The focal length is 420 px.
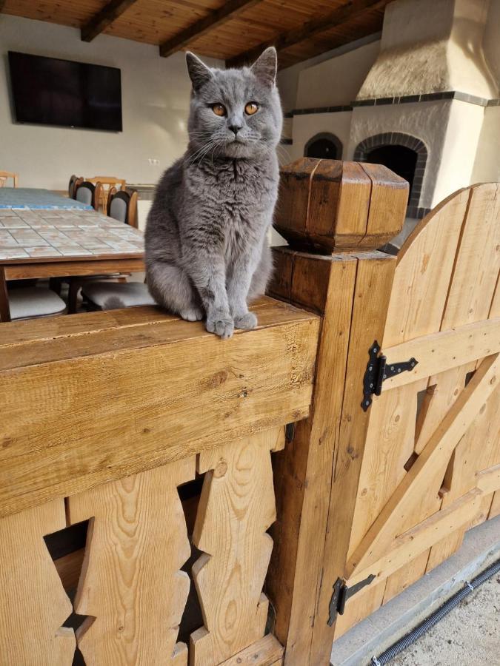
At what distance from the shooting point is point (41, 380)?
0.46 m

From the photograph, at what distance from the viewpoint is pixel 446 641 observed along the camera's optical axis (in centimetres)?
116

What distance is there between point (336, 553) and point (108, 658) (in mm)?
462

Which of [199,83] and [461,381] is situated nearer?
[199,83]

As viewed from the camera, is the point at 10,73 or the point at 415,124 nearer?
the point at 415,124

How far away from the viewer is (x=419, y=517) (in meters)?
1.09

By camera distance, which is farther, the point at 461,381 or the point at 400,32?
the point at 400,32

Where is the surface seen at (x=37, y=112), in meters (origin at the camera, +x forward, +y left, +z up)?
(5.28, 2.65, 2.76)

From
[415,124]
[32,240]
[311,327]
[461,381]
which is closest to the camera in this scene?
[311,327]

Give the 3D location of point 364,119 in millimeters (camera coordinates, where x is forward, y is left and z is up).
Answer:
(4719, -1282, 2386)

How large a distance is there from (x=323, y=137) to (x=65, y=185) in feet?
11.6

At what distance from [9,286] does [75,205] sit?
0.84 metres

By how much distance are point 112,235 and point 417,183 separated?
3382 millimetres

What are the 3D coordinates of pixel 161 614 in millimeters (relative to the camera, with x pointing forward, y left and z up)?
(708, 148, -472)

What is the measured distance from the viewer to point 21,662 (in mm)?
591

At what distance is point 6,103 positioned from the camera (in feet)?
16.9

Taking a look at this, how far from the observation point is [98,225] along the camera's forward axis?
8.13 feet

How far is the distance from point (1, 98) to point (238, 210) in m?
5.92

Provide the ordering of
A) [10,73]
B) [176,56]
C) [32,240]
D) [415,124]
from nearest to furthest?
[32,240] → [415,124] → [10,73] → [176,56]

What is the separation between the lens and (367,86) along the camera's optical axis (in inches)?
181

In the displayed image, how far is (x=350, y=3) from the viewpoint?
4375 mm

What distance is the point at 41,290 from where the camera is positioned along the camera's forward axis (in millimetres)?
2221

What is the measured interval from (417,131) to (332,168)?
4296 millimetres
